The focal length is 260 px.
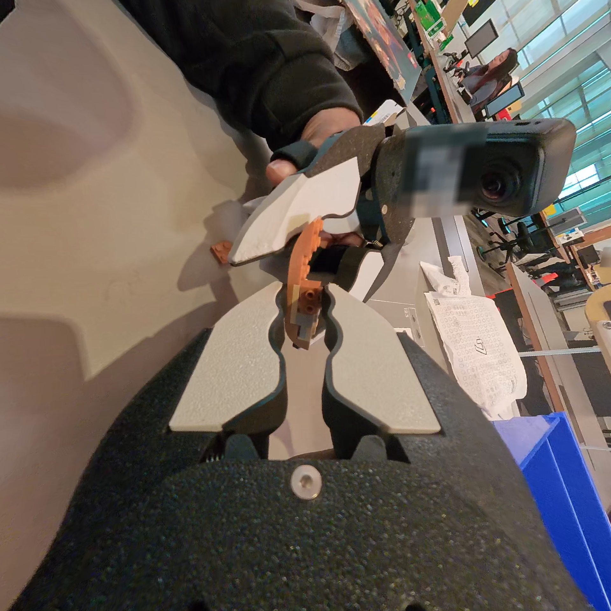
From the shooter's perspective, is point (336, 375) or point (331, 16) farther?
point (331, 16)

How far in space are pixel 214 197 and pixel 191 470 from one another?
21.9 centimetres

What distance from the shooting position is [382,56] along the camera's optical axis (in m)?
0.397

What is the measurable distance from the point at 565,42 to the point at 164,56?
7.521 m

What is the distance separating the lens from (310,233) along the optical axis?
0.417 feet

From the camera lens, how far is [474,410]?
0.068 m

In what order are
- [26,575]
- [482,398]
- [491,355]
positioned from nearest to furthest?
[26,575] → [482,398] → [491,355]

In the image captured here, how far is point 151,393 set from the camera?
0.231ft

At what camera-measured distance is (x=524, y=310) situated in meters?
1.393

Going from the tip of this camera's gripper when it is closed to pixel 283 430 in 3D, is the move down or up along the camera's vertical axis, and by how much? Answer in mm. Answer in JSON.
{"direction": "down", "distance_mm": 104}

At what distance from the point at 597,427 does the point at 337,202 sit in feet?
7.579

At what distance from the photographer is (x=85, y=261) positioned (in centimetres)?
15.1

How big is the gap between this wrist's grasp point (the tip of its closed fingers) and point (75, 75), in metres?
0.225

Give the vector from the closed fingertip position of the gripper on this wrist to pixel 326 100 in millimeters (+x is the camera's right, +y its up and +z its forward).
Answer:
(18, 165, 75)

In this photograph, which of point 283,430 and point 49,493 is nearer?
point 49,493

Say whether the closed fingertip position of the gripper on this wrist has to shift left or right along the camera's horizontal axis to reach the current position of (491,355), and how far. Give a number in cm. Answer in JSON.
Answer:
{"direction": "right", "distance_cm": 30.4}

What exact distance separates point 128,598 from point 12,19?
310 millimetres

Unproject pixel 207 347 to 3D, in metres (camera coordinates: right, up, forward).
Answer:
(-0.033, -0.014, 0.086)

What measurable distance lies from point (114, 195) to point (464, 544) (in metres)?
0.231

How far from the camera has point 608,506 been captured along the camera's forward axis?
3.727 feet

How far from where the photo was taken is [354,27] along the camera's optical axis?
1.478 ft

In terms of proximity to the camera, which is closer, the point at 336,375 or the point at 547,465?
the point at 336,375

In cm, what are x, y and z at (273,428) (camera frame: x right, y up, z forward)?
(-0.9, -3.7, 7.6)

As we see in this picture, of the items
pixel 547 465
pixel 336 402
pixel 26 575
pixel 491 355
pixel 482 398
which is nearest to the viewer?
pixel 336 402

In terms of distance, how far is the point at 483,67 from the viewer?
2605 millimetres

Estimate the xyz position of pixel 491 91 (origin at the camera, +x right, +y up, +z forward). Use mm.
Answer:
(1892, 2177, 2612)
